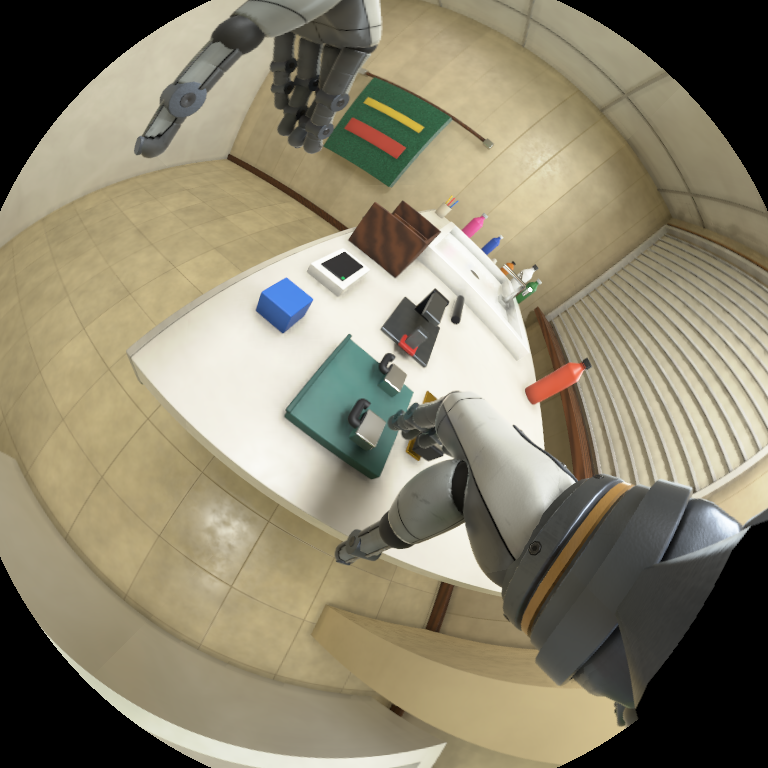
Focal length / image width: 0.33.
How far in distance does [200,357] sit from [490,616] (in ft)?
4.63

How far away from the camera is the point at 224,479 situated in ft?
2.69

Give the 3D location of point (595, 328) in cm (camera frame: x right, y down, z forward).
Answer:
(156.3, -41.0, 138.7)

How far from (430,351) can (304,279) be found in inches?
9.81

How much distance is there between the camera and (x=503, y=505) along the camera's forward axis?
0.07m

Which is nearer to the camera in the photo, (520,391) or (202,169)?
(520,391)

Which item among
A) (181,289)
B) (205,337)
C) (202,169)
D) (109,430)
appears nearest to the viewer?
(205,337)

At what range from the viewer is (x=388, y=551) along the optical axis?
0.781ft

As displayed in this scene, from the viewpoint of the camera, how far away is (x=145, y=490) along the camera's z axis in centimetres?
59.1

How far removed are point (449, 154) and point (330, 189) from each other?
118.9cm

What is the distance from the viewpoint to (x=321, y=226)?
82.27 inches

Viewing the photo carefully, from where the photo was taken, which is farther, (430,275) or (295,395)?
(430,275)

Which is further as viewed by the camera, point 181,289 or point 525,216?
point 525,216

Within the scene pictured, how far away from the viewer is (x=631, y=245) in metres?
1.24

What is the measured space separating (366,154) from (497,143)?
43.19 inches

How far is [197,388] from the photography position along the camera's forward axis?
0.20 meters

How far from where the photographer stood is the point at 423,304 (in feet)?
1.55

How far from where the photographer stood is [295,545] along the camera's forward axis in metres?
0.85

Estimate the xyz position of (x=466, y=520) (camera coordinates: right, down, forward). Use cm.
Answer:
(2.9, 4.8, 7.8)

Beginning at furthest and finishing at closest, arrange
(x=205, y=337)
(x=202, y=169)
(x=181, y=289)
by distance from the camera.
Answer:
(x=202, y=169) → (x=181, y=289) → (x=205, y=337)

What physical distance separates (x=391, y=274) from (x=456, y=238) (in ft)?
3.06

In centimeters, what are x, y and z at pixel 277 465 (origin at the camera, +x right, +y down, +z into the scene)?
(-10.2, 7.8, 22.0)

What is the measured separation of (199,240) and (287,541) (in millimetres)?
1860
